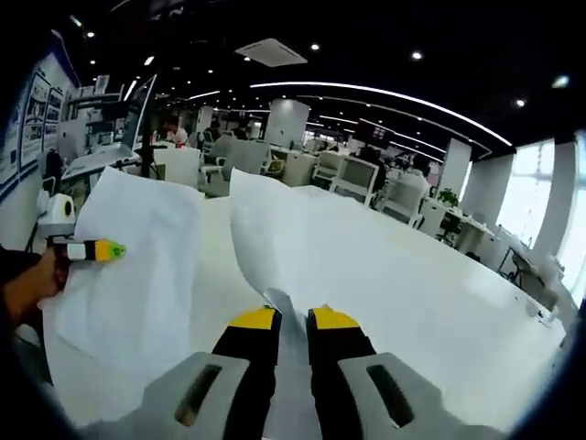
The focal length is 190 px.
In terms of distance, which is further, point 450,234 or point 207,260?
point 450,234

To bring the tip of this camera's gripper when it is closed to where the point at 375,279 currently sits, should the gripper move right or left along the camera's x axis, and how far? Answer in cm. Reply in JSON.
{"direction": "right", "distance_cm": 16.8}

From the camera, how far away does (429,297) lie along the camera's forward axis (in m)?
0.341

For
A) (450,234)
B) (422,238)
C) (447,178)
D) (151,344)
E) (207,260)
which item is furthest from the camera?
(447,178)

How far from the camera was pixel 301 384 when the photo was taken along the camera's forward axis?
0.159 m

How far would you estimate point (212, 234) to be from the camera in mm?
410

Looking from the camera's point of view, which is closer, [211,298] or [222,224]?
[211,298]

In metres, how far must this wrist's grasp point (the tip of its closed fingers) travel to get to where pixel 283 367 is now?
0.127

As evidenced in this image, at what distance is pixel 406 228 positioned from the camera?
2.554 ft

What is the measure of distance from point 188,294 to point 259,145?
193.3 centimetres

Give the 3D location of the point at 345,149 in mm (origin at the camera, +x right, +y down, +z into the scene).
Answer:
(1140, -1593, 3898)

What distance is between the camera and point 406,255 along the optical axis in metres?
0.522

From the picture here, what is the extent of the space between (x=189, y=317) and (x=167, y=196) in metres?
0.208

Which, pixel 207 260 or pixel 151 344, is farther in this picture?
pixel 207 260

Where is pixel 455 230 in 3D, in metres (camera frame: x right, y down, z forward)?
(3.233, 0.157, 2.834)

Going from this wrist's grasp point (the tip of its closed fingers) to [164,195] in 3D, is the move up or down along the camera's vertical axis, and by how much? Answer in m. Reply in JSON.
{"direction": "up", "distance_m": 0.103}

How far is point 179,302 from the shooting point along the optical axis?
0.222 meters

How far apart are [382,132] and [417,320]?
292.5 centimetres

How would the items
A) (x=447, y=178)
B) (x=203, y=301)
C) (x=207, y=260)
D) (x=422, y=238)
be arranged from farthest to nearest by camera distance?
(x=447, y=178), (x=422, y=238), (x=207, y=260), (x=203, y=301)

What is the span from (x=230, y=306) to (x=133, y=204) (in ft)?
0.782

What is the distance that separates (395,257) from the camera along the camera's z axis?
0.493 m

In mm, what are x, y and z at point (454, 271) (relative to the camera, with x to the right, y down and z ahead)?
(558, 170, 477)

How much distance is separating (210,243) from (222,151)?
2664 millimetres

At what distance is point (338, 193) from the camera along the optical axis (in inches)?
88.72

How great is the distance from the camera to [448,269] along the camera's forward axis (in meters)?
0.487

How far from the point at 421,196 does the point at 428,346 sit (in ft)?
7.057

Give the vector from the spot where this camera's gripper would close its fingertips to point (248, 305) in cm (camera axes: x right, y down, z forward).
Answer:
(-7.7, 6.6, 13.1)
